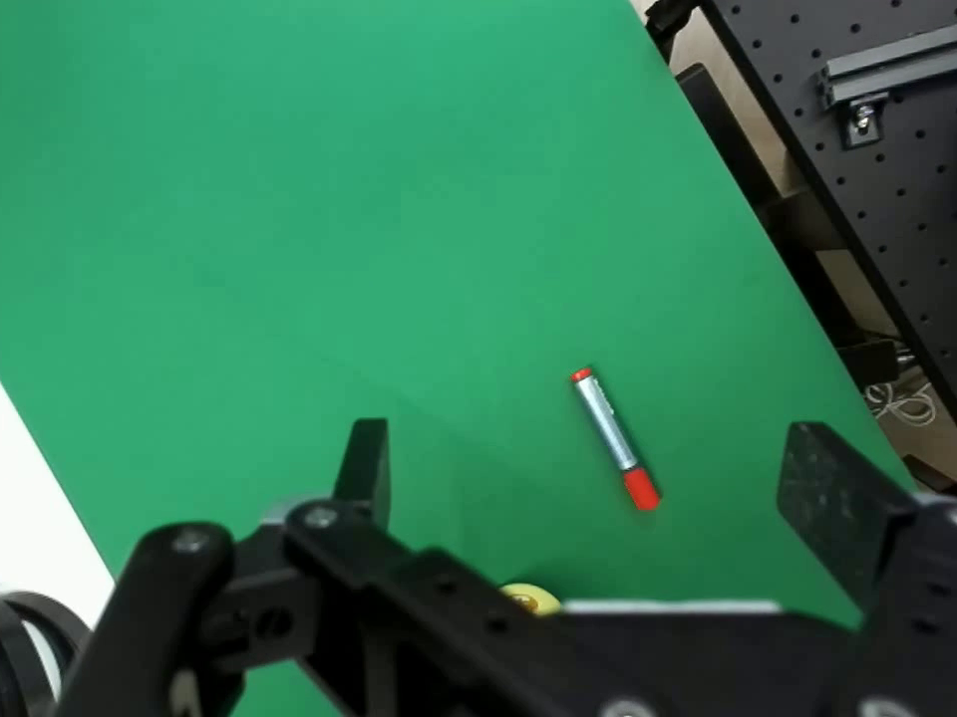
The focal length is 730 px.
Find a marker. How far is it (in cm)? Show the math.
Pixel: (588, 386)
Endpoints: (580, 369), (651, 509)
Span in the image = √((651 - 580)² + (509 - 369)²) = 157 px
Real span ≈ 12.9 cm
Distance from the camera = focal length · real span / span in the image = 730 · 12.9 / 157 = 60.0 cm
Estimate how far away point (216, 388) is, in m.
0.70
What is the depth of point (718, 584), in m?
0.61
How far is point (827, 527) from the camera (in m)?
0.14
